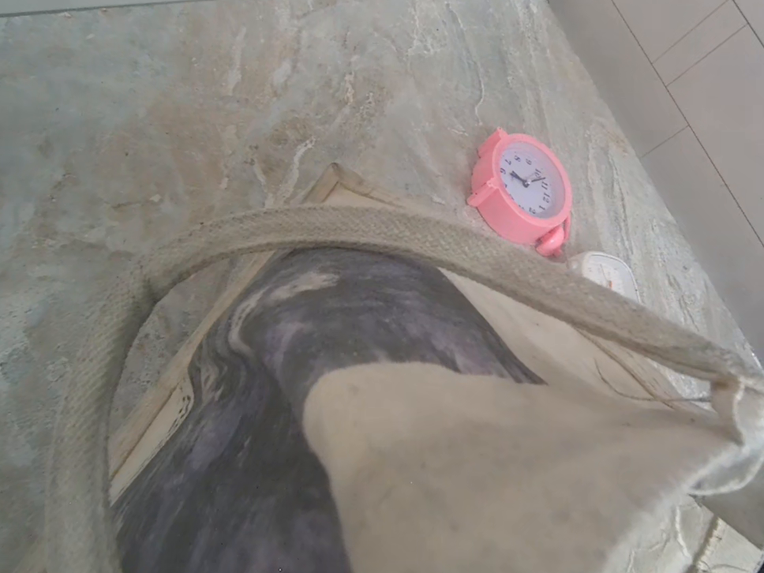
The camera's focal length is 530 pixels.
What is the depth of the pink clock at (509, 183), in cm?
57.1
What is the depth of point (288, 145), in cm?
47.0
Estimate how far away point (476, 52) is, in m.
0.640
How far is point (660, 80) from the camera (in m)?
0.717
